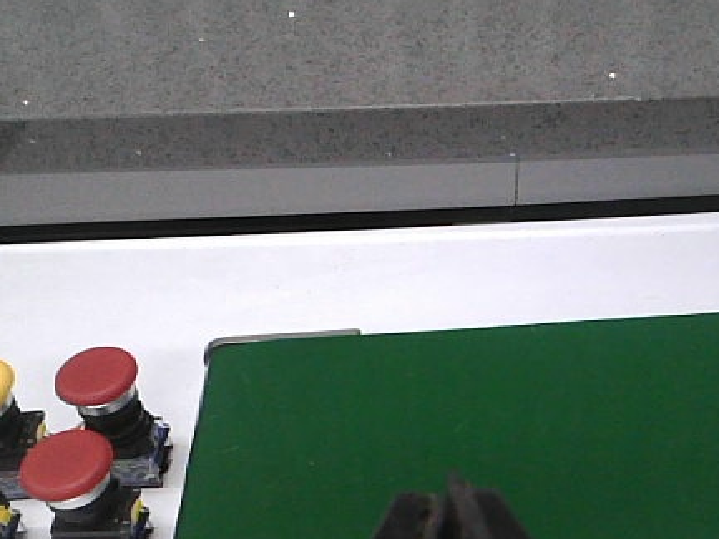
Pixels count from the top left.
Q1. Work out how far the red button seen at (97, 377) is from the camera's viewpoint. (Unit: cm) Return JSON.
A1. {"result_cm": 39.1}

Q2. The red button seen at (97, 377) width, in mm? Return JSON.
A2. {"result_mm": 37}

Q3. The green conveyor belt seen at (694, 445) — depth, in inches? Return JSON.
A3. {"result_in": 14.3}

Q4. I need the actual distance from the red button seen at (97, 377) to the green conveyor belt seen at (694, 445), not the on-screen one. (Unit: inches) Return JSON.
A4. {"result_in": 11.0}

